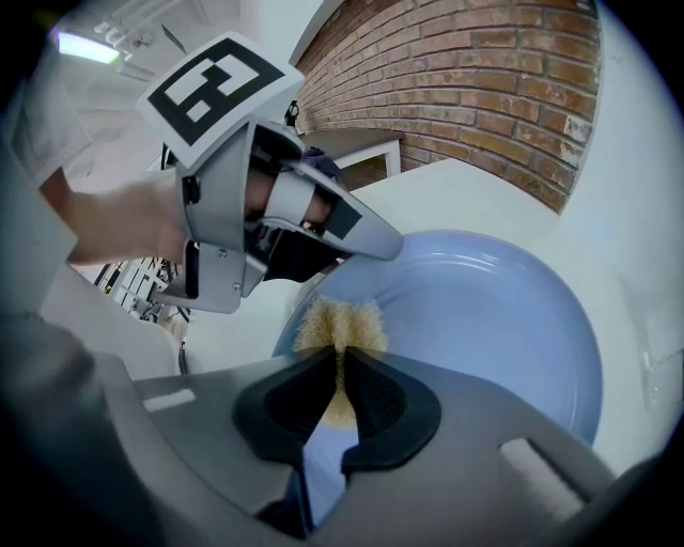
Measured from the camera, the plate at x=486, y=311 is 10.7 cm away.
The sponge at x=340, y=324 sits 10.4 cm from the camera.
The spot at x=454, y=136 is at a depth of 37.4 cm.
